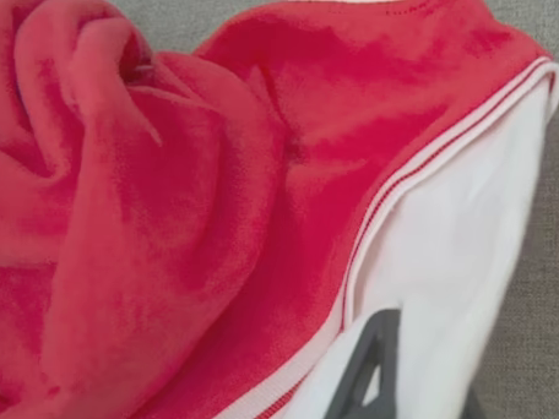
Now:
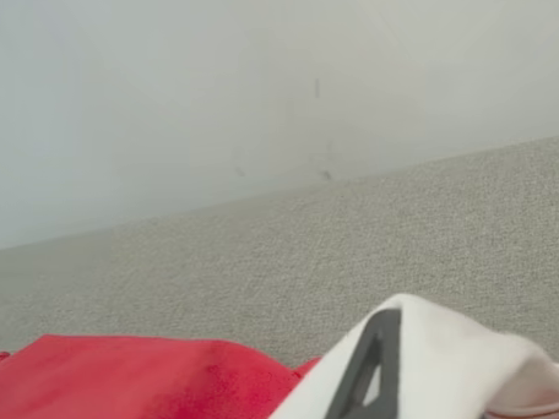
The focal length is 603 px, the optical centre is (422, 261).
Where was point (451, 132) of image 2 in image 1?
out of view
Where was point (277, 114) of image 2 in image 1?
out of view
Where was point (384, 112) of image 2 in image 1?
out of view
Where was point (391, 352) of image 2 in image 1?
on the gripper
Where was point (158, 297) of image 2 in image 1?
out of view
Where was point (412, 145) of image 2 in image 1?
out of view
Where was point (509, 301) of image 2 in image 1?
out of view
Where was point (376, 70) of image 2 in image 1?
out of view
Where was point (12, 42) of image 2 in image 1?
out of view
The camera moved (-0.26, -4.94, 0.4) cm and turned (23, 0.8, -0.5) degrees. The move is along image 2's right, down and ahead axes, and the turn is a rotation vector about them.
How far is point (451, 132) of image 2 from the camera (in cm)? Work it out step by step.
Match in image 1: out of view, so can't triangulate
Estimated depth ≈ 53.6 cm
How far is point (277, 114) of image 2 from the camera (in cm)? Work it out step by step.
Match in image 1: out of view, so can't triangulate
Estimated depth ≈ 54.7 cm
